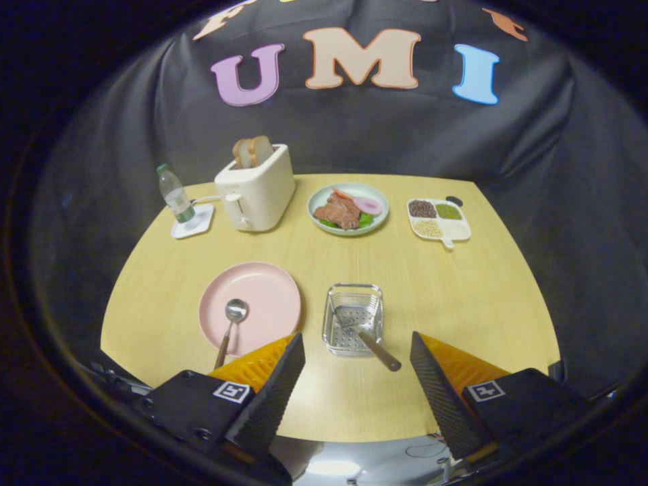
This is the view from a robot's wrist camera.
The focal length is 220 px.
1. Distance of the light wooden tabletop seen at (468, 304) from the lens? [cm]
33.9 centimetres.
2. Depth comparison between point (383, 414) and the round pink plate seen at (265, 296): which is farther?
The round pink plate seen at (265, 296).
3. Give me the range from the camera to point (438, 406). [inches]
2.5 inches.
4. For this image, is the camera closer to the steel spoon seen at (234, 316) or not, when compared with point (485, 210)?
Yes.
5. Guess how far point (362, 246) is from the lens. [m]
0.482 metres.
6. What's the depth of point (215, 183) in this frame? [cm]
43.6 centimetres.
